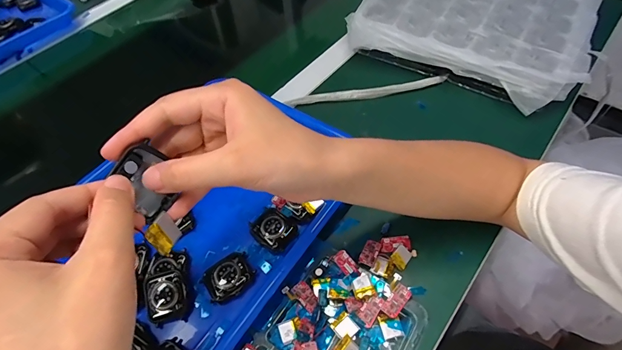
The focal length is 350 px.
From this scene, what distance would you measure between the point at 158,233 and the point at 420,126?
36.4cm

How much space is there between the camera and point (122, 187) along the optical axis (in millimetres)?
184

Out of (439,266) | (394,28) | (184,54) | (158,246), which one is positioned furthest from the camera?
(184,54)

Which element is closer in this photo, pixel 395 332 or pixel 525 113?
pixel 395 332

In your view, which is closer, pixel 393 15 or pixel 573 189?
pixel 573 189

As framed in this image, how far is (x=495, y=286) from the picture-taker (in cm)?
64.9

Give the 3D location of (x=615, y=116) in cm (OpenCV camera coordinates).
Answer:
(88.6, -17.0, 102.0)

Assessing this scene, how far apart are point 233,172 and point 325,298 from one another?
0.183m

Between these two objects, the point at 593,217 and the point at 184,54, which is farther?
the point at 184,54

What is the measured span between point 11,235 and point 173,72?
2.356 metres

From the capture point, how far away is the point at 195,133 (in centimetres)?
22.3

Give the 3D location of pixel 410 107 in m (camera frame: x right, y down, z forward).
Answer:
(0.131, -0.089, 0.462)

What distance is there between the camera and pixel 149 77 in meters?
2.180

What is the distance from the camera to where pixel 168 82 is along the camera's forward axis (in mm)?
2249

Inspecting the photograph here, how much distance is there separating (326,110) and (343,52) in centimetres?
11.6

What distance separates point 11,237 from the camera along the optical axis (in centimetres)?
14.4

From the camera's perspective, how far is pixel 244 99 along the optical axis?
0.693ft

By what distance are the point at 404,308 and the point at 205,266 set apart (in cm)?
19.1

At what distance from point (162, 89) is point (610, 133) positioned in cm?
225.1

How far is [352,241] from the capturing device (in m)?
0.371

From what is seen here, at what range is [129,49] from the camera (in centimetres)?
204.5

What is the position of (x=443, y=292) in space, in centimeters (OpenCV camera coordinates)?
(12.5, 11.1, 33.1)

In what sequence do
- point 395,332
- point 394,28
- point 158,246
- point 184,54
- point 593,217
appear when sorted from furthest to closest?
point 184,54 > point 394,28 > point 395,332 > point 593,217 > point 158,246
